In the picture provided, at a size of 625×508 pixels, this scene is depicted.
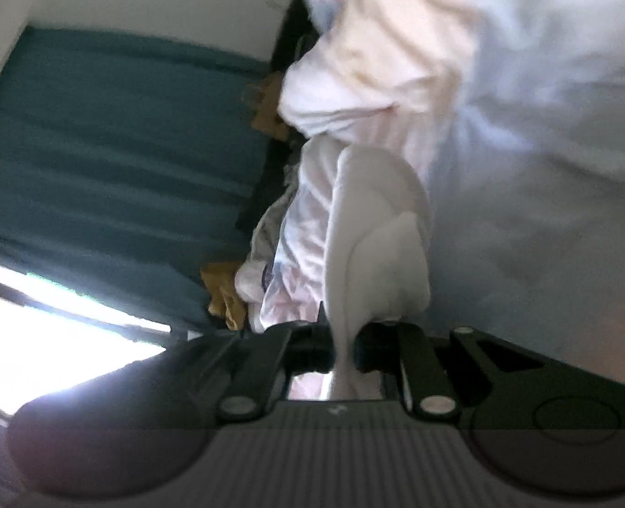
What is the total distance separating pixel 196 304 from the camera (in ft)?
4.925

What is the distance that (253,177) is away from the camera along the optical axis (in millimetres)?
1683

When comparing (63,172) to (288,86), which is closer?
(288,86)

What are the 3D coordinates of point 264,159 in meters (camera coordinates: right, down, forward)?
(-0.252, -0.479, 1.697)

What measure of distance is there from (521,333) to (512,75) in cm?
18.2

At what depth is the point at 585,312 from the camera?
135 millimetres

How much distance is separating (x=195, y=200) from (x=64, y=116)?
934 mm

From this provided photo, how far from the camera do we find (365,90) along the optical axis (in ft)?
1.251

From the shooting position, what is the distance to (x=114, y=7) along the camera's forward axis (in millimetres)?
1225

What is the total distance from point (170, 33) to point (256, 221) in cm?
119.6

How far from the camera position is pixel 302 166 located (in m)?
0.595

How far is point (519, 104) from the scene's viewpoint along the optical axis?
19.2 centimetres

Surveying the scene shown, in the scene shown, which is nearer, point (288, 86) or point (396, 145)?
point (396, 145)

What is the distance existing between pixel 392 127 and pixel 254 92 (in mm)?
1302

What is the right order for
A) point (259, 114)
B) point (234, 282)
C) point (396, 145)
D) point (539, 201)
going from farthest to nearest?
point (259, 114), point (234, 282), point (396, 145), point (539, 201)

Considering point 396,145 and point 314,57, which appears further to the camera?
point 314,57

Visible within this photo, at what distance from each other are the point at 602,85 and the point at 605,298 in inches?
4.79

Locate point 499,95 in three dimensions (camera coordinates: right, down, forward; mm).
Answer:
(140, -119, 211)

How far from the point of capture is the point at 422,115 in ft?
1.031

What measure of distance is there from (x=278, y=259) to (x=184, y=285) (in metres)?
1.044

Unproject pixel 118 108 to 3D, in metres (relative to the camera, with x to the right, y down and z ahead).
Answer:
(-1.042, -0.736, 1.480)

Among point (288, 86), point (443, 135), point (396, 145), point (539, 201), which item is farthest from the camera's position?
point (288, 86)

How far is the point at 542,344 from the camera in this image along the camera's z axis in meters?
0.156
